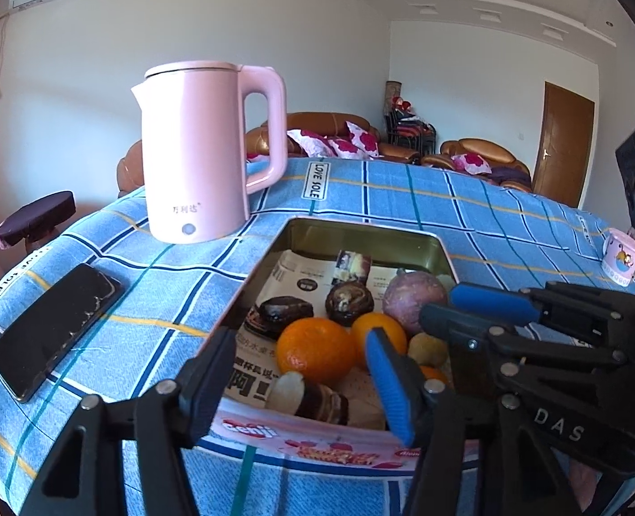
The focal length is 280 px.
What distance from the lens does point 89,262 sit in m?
0.226

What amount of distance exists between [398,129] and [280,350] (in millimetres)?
4138

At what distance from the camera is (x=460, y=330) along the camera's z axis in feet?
0.371

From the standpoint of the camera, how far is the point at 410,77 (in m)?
3.614

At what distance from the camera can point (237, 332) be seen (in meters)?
0.174

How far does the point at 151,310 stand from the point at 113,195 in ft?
6.938

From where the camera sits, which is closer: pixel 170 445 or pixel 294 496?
pixel 170 445

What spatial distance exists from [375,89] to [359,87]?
0.482 metres

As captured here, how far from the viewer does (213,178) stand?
0.290 m

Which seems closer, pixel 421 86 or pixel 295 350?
pixel 295 350

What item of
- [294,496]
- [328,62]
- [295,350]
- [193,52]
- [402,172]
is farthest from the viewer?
[328,62]

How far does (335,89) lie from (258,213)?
3410 mm

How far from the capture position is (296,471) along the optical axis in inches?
4.31

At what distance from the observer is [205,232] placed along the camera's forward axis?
305 millimetres

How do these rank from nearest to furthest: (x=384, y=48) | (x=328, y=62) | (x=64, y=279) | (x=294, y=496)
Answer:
(x=294, y=496)
(x=64, y=279)
(x=328, y=62)
(x=384, y=48)

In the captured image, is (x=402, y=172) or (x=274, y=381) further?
(x=402, y=172)

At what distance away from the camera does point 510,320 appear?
0.125 meters

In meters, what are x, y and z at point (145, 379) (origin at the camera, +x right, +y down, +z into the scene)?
(-0.111, 0.079, 0.140)

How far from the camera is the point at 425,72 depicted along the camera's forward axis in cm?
342.3

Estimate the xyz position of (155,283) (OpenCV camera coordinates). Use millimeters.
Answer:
(-155, 24, 229)

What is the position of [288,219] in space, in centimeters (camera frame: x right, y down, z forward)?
(-2.7, -3.6, 25.9)

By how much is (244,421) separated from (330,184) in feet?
1.220

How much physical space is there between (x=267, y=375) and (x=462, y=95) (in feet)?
15.094
